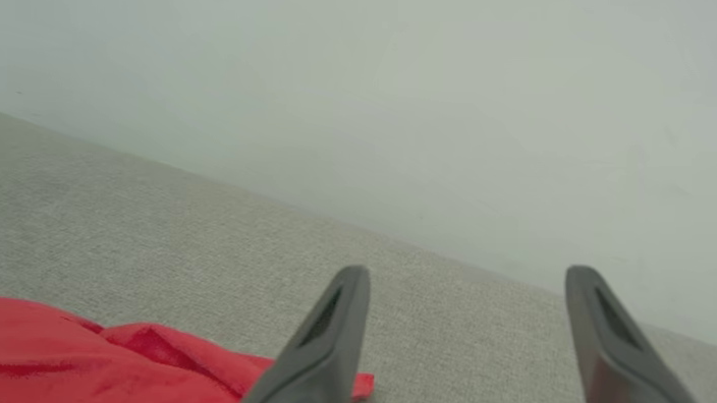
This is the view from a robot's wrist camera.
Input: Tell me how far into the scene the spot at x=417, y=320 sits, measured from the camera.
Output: 0.345 metres.
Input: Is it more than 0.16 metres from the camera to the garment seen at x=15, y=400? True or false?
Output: True.
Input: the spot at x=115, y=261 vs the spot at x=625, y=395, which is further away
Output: The spot at x=115, y=261.
